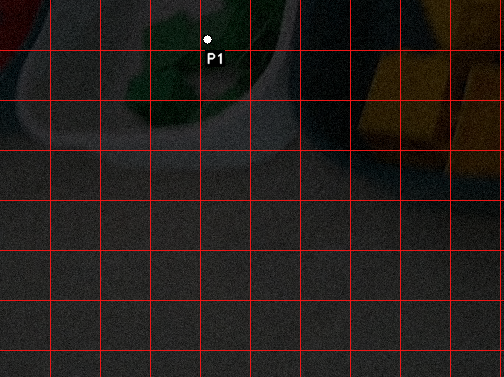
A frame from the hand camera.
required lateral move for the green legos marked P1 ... left
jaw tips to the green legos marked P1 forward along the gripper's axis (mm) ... 241
